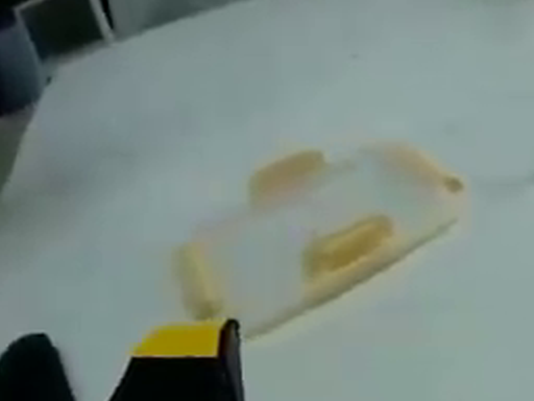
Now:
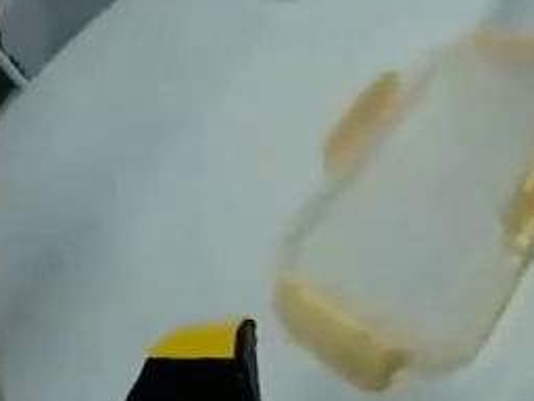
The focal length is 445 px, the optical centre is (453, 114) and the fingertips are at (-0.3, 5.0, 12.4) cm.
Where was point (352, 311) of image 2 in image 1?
[217, 287]
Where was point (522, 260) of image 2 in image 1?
[318, 293]
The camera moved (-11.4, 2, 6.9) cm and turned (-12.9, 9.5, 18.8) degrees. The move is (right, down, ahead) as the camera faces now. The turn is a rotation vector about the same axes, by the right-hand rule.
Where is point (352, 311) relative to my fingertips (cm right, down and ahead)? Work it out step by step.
Same point in image 1: (217, 287)
Lens distortion: too large to triangulate
Depth ≈ 17.1 cm
Right of the camera ≈ -4.3 cm
Down from the camera ≈ 8.3 cm
From the fingertips = (right, down, depth) − fingertips = (-4.3, 8.3, 17.1) − (-0.3, 5.0, 12.4) = (-4.0, 3.3, 4.7) cm
Is that point where the fingertips would close? no
